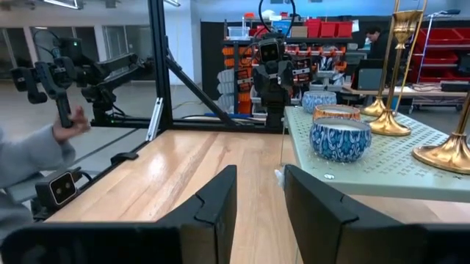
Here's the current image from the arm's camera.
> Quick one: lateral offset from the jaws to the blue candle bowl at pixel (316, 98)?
Right: 5 inches
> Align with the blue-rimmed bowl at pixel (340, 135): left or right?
Right
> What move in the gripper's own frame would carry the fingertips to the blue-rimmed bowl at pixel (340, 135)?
Right: 4 inches, down: 1 inch, forward: 5 inches
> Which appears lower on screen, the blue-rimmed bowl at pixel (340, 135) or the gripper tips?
The gripper tips
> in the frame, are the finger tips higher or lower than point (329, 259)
Higher
